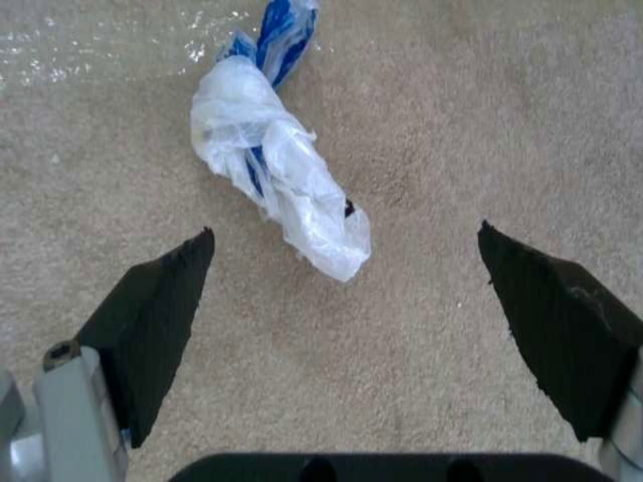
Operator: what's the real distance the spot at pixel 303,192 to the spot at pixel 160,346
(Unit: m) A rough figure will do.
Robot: Around 0.13 m.
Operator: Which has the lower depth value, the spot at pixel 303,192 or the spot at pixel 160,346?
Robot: The spot at pixel 160,346.
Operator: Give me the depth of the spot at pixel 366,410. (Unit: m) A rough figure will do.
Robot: Around 0.25 m.
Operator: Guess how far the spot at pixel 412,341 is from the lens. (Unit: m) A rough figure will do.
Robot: Around 0.27 m.
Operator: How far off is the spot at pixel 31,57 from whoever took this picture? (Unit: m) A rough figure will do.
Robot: Around 0.22 m.
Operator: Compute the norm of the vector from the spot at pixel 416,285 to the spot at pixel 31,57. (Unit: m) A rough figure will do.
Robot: Around 0.31 m.
